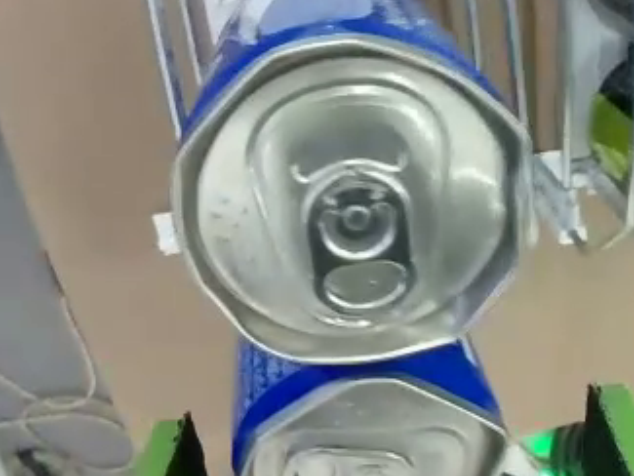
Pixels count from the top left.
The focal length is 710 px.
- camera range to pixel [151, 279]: 27 centimeters
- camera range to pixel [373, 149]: 9 centimeters
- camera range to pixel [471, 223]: 10 centimeters
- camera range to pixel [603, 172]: 24 centimeters
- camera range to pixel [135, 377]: 30 centimeters
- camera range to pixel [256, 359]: 13 centimeters
